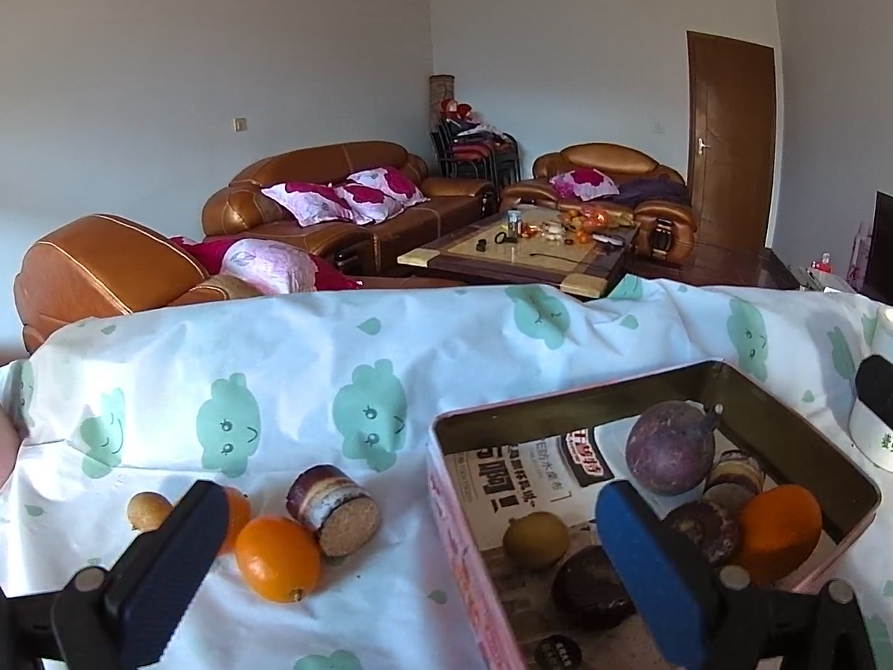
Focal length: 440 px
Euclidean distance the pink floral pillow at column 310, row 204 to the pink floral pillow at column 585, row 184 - 85.5 in
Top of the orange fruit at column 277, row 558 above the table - 1.1 in
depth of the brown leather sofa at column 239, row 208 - 88.0 in
